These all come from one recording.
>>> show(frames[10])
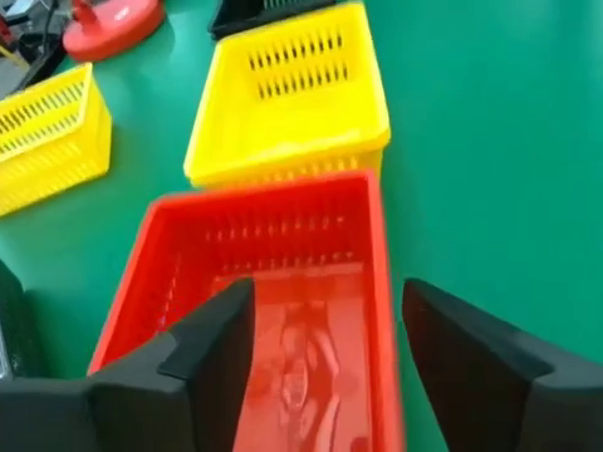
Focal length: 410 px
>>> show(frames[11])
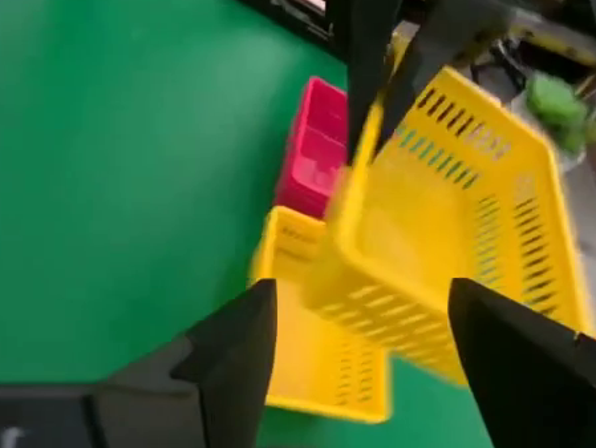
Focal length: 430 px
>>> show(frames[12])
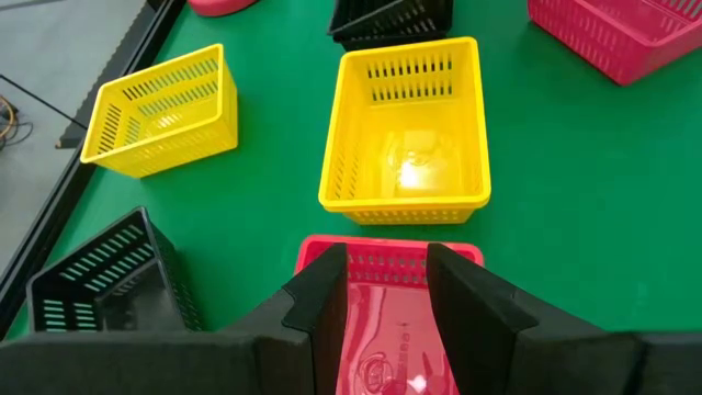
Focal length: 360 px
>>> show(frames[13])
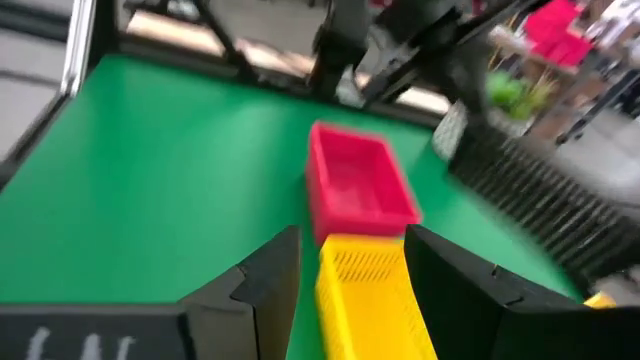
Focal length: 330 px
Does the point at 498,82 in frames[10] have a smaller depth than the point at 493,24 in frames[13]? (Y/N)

N.

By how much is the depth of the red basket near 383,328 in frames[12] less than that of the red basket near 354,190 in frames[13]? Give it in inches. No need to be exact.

7

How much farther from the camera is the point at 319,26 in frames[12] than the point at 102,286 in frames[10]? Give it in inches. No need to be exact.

7

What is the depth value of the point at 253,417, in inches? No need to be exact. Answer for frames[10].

8

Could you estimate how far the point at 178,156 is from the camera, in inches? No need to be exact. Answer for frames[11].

16

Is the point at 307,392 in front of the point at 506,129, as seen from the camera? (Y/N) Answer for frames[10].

Y.

